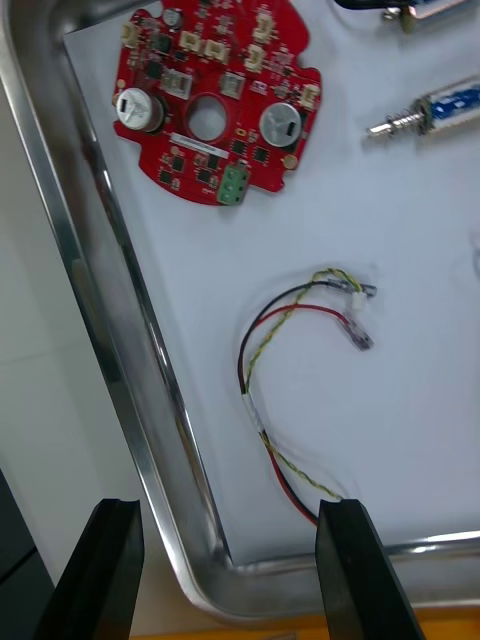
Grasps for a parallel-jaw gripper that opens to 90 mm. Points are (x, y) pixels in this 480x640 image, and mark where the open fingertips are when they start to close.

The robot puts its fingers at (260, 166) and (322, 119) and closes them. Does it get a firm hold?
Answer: Yes

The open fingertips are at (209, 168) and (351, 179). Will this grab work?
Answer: No

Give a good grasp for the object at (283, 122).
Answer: [[243, 153], [325, 108]]

